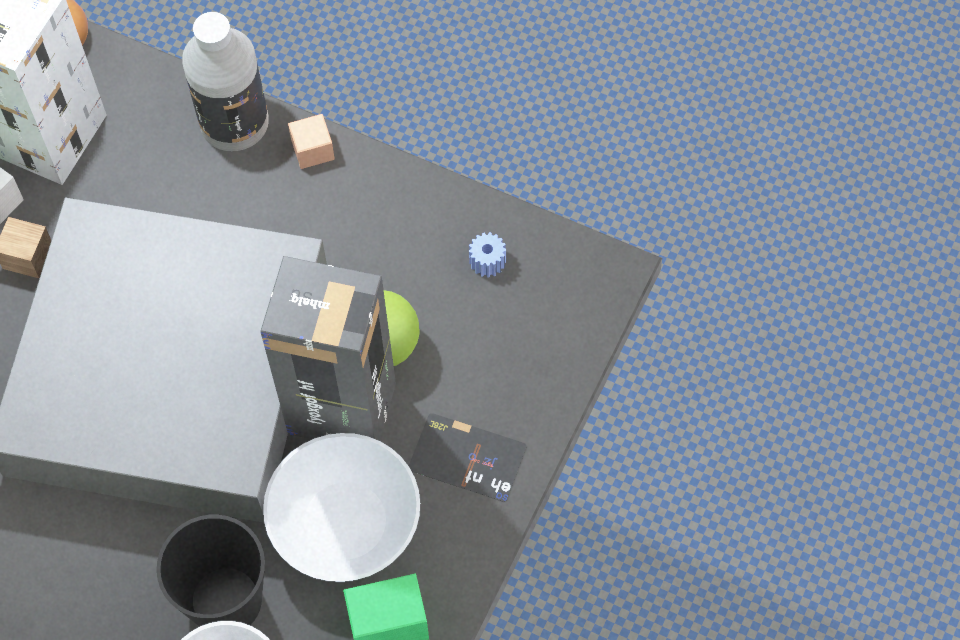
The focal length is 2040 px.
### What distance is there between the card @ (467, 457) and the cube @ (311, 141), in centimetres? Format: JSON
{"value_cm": 32}

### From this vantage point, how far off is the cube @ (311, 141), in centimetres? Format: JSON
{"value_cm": 177}

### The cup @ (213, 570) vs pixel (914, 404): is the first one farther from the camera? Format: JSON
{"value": false}

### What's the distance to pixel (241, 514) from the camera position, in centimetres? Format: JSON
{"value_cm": 165}

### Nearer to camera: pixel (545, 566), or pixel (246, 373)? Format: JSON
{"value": "pixel (246, 373)"}

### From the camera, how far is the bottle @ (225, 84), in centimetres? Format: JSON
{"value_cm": 171}

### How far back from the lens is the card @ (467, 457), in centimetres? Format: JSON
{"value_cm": 168}

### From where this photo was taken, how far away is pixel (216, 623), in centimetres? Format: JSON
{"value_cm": 153}

